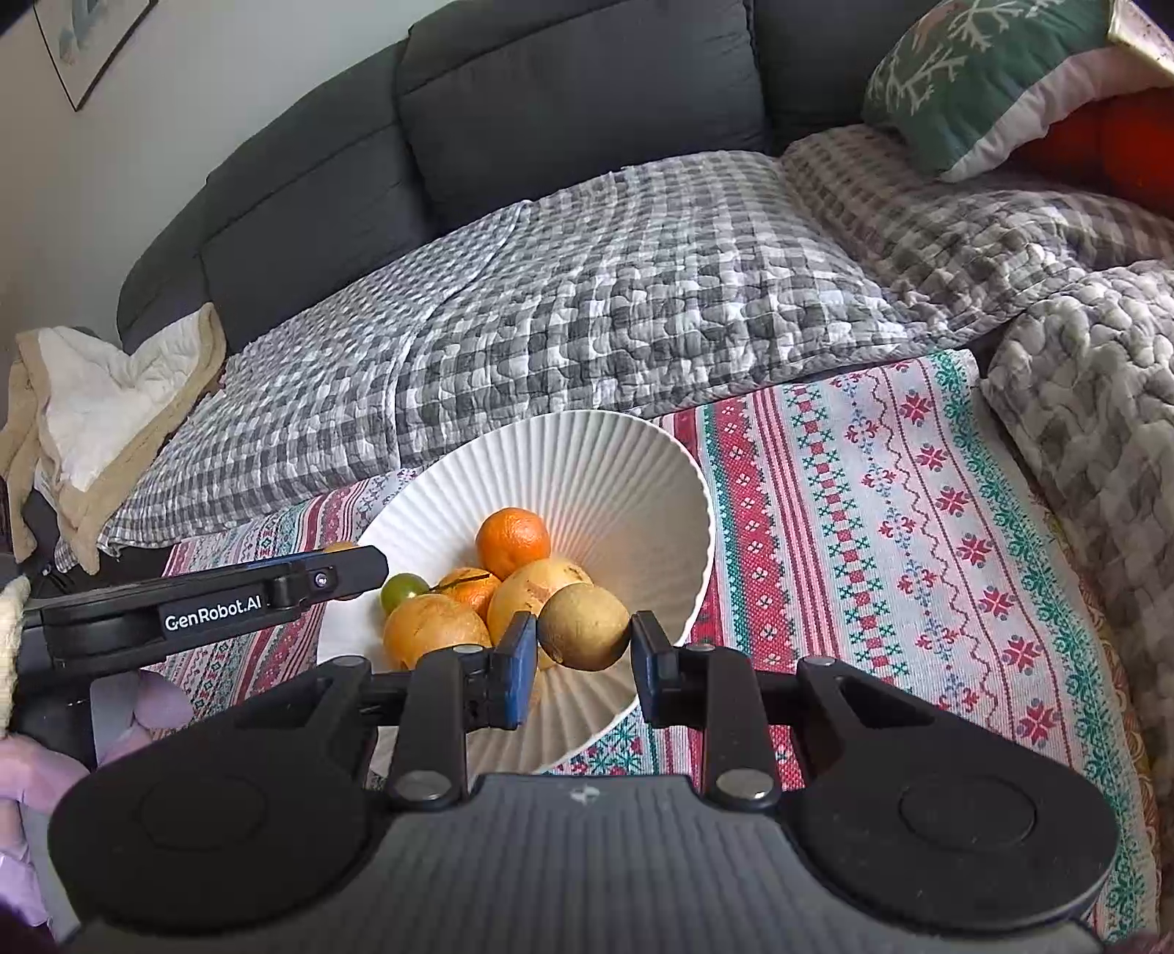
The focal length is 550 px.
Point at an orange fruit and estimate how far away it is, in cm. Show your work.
Location: (511, 538)
Edge pixels: (479, 555), (543, 523)
Size in the image = sqrt((543 - 479)^2 + (555 - 523)^2) = 72 px
Physical size ≈ 3.6 cm
Depth = focal length * physical size / size in the image = 550 * 3.6 / 72 = 27.5 cm
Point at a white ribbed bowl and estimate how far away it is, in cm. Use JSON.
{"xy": [621, 498], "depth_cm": 26.7}
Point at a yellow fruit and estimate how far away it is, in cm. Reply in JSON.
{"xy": [430, 621], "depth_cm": 21.0}
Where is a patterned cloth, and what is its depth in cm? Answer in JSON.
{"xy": [882, 534], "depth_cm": 21.4}
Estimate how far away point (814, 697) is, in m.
0.077
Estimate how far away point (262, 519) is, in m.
0.465
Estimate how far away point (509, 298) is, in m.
0.426
